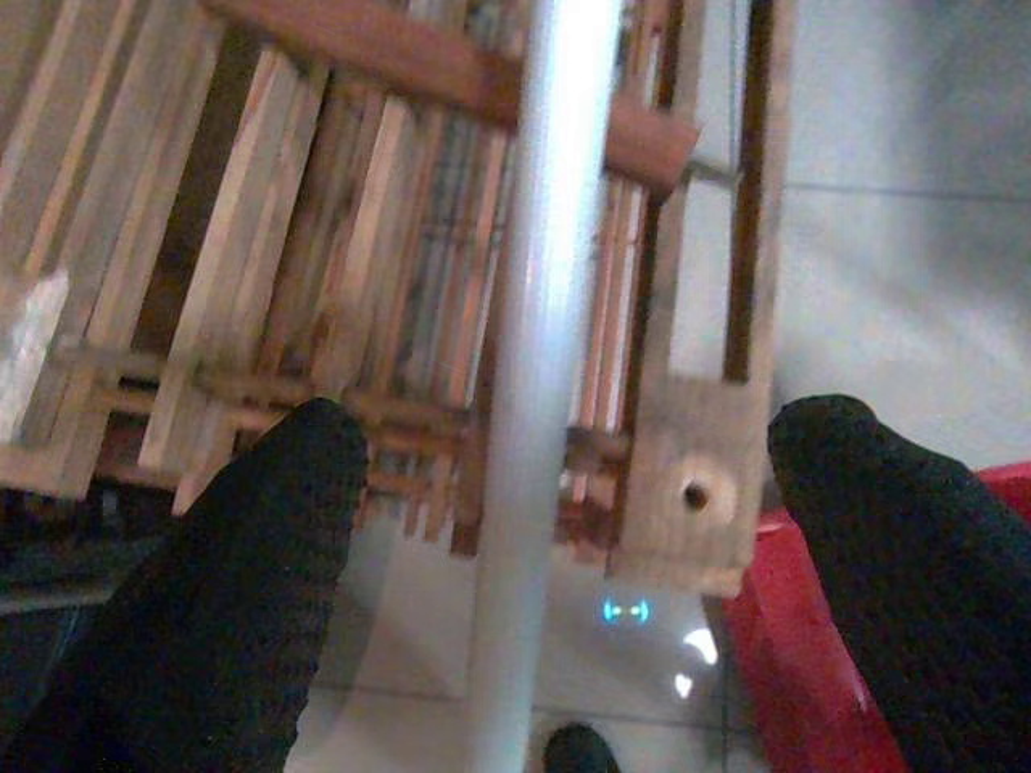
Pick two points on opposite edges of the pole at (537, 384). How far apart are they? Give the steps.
Real size ≈ 1.8 cm
Edge pixels: (495, 380), (572, 389)
Size in the image = sqrt((572 - 495)^2 + (389 - 380)^2) = 78 px
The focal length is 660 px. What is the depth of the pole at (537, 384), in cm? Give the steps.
Distance from the camera = focal length * real size / size in the image = 660 * 1.8 / 78 = 15.2 cm
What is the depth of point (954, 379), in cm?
65.2
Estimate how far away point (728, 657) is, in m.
0.594
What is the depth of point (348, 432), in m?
0.096
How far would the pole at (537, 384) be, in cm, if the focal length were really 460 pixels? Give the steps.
Distance from the camera = focal length * real size / size in the image = 460 * 1.8 / 78 = 10.6 cm
